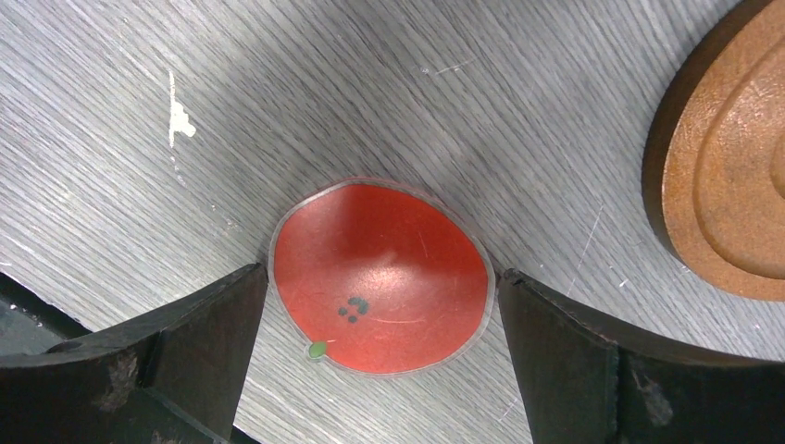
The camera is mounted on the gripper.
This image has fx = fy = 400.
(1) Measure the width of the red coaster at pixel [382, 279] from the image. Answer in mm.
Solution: 75
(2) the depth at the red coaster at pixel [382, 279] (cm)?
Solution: 14.7
